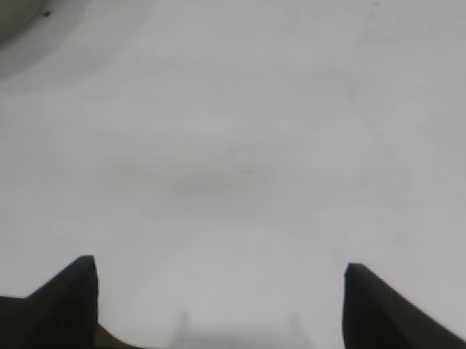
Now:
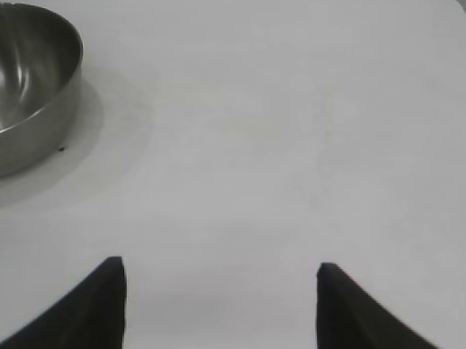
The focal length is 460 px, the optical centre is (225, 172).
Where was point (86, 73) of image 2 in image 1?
out of view
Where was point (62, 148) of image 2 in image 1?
[47, 13]
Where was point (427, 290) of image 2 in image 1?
[459, 202]
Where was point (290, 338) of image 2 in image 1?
[301, 248]
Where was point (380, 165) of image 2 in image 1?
[426, 46]
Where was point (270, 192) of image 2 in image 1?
[291, 77]
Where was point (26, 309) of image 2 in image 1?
[21, 205]
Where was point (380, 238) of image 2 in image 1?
[414, 139]
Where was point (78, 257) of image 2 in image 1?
[73, 149]
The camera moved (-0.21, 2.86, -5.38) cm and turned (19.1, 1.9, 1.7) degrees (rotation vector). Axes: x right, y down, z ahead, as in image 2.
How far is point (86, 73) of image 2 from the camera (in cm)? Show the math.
Same point in image 1: out of view, so can't triangulate
Estimated depth ≈ 54.1 cm
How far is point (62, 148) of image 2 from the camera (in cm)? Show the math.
Same point in image 1: (47, 13)
Lens distortion: small
Corrected for the turn = (47, 13) rotated by (-19.1, -1.9, -1.7) degrees = (37, 177)
Disparity in y = 177 − 148 = 29 px
Pixels from centre = 177 − 172 = 5 px
Depth = (focal length × move down − pixels from centre × move ahead) / disparity = (460 × 2.86 − 5 × (-5.38)) / 29 = (1315.6 − (-26.9)) / 29 = 1342.5 / 29 = 46.3 cm
